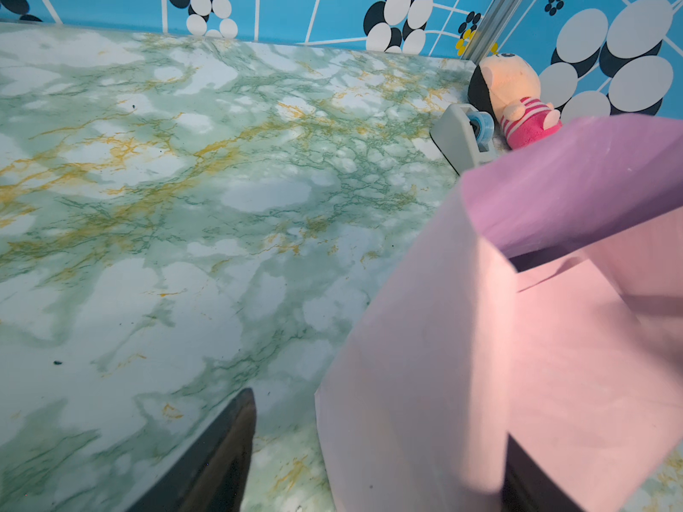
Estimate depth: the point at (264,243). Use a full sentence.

The photo places the point at (264,243) at a depth of 25.0 centimeters.

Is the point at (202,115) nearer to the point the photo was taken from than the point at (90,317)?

no

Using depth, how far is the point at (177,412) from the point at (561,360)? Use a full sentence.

The direct distance between the point at (177,412) and the point at (561,360) works out to 20.5 centimeters.

